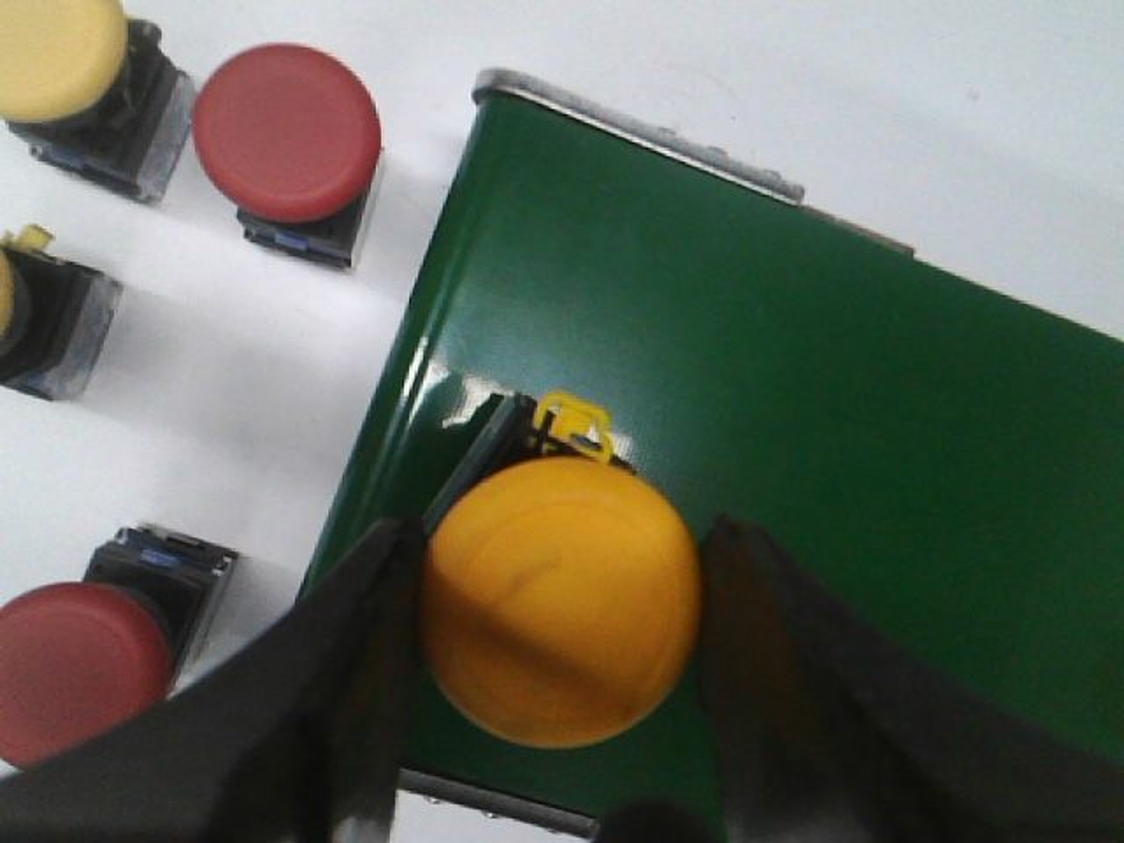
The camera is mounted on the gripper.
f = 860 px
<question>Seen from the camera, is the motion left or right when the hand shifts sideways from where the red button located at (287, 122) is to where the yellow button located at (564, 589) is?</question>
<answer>right</answer>
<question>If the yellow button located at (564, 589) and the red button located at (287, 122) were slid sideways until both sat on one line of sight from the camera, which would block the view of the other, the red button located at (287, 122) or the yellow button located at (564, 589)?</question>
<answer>the yellow button</answer>
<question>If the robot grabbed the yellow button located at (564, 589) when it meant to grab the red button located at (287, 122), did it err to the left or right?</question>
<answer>right</answer>
